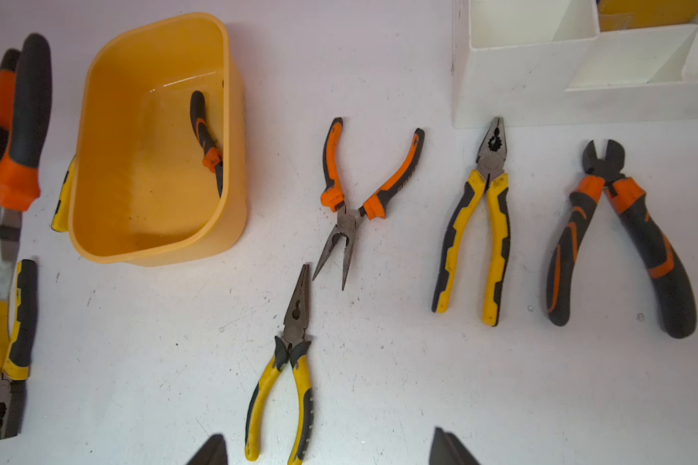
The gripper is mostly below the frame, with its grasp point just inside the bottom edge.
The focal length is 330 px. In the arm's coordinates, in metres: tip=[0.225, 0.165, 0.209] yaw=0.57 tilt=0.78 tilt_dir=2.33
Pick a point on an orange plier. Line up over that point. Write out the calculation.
Orange plier: pixel (29, 109)
Spot straight below the gripper: (384, 401)
Error right in the picture ~ -0.207 m
Error up in the picture ~ 0.168 m
Picture right, in the arm's axes = (cos(yaw), sin(yaw)) = (cos(0.57), sin(0.57)) = (0.842, 0.540)
Picture up, in the arm's axes = (-sin(yaw), cos(yaw)) = (-0.540, 0.842)
Move = error right * picture right + error up * picture up = -0.207 * (0.842, 0.540) + 0.168 * (-0.540, 0.842) = (-0.265, 0.030) m
Goal = tip + move = (0.225, 0.165) + (-0.265, 0.030) = (-0.040, 0.195) m
Length of the move = sqrt((-0.265)**2 + 0.030**2) = 0.267 m
Already lined up (within 0.02 m)? 0.267 >= 0.02, so no
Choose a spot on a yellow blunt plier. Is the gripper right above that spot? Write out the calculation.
Yellow blunt plier: pixel (490, 166)
Spot straight below the gripper: (384, 401)
Error right in the picture ~ 0.104 m
Error up in the picture ~ 0.191 m
Picture right, in the arm's axes = (cos(yaw), sin(yaw)) = (cos(0.57), sin(0.57)) = (0.842, 0.540)
Picture up, in the arm's axes = (-sin(yaw), cos(yaw)) = (-0.540, 0.842)
Move = error right * picture right + error up * picture up = 0.104 * (0.842, 0.540) + 0.191 * (-0.540, 0.842) = (-0.016, 0.217) m
Goal = tip + move = (0.225, 0.165) + (-0.016, 0.217) = (0.209, 0.382) m
Length of the move = sqrt((-0.016)**2 + 0.217**2) = 0.218 m
Lined up (within 0.02 m)? 0.218 >= 0.02, so no
